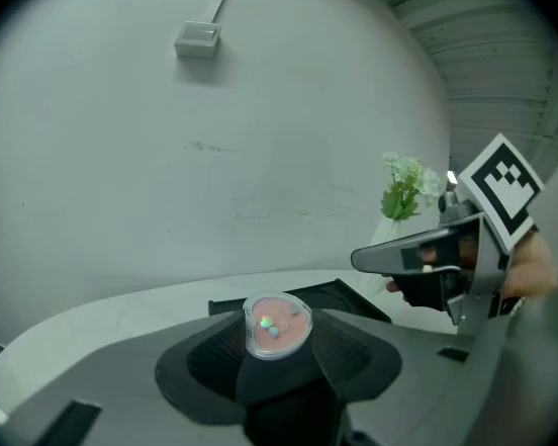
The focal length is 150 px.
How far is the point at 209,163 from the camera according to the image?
1.006 feet

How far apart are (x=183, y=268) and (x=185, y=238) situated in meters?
0.082

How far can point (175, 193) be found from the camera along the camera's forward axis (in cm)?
29.3

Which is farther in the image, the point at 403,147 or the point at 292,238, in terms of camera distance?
the point at 403,147

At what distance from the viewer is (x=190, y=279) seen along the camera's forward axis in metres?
0.346

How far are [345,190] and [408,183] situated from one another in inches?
9.41

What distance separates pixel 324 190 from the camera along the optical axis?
44.0cm

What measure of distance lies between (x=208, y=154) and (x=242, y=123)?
10.2cm

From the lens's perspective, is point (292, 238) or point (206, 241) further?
point (292, 238)

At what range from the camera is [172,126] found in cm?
25.5

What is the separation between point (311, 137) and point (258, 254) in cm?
35.1

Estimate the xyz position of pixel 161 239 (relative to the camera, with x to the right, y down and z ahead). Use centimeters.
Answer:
(-27.2, 3.4, 29.9)

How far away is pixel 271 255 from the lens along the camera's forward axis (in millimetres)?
426

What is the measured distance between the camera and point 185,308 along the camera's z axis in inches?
9.83

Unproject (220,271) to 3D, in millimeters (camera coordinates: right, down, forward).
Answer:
(-155, 128, 376)

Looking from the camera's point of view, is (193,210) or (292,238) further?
(292,238)

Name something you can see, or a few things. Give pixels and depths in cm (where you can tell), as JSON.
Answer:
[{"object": "compact", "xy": [275, 326]}, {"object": "box", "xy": [331, 293], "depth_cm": 25.5}]

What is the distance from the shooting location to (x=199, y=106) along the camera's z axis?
0.266m
